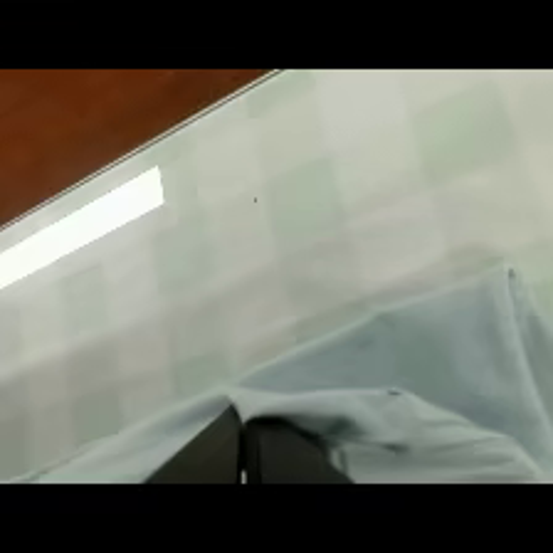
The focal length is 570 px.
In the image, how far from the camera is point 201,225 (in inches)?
12.54

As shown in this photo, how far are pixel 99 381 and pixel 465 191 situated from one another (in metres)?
0.226

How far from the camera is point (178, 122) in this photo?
34.2cm

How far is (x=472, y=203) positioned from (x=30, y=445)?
296 mm

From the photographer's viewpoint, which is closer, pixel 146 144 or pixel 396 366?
pixel 396 366

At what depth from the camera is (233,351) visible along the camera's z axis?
29.5 cm

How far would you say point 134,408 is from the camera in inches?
12.74

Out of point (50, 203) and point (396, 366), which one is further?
point (50, 203)

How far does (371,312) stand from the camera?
25.8cm

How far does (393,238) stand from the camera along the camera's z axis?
26.0 cm

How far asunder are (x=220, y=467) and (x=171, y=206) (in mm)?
220

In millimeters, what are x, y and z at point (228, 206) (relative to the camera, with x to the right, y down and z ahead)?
(-6, -56, 311)

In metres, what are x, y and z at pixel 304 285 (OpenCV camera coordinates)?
(0.032, -0.011, 0.279)

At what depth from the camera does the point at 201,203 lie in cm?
32.1

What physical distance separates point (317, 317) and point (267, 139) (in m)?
0.102

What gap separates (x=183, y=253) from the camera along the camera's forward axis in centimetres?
32.2

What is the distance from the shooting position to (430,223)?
0.252 metres

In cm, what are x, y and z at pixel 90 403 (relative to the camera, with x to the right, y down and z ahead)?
(-9.1, 5.8, 34.3)

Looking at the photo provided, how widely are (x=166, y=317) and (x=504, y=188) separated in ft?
0.599
